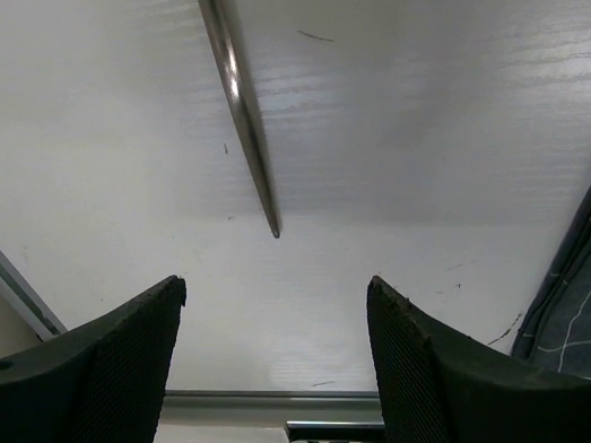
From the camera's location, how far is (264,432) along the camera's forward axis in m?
0.34

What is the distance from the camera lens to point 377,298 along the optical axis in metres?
0.13

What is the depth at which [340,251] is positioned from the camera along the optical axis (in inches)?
8.34

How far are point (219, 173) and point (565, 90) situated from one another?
0.425 ft

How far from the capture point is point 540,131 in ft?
0.53

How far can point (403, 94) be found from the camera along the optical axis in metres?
0.16

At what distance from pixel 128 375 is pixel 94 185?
119 mm

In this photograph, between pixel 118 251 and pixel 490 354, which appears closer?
pixel 490 354

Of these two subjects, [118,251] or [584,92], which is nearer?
[584,92]

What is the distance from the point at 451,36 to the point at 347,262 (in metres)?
0.11

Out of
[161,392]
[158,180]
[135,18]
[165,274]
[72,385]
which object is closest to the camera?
[72,385]

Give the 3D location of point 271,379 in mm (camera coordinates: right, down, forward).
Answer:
(-16, 109, 304)

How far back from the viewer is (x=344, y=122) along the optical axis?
165 mm

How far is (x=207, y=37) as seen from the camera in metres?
0.15

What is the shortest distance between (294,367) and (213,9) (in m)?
0.22

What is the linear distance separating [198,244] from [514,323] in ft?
0.57

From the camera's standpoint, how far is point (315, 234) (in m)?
0.20

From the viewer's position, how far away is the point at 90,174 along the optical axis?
0.19 metres

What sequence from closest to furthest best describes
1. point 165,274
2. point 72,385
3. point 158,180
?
1. point 72,385
2. point 158,180
3. point 165,274

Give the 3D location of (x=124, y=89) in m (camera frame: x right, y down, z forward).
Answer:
(-0.062, -0.048, 0.162)

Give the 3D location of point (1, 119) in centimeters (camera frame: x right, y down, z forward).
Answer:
(-11.7, -4.1, 17.4)

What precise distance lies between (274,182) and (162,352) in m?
0.09

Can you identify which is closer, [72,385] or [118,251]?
[72,385]
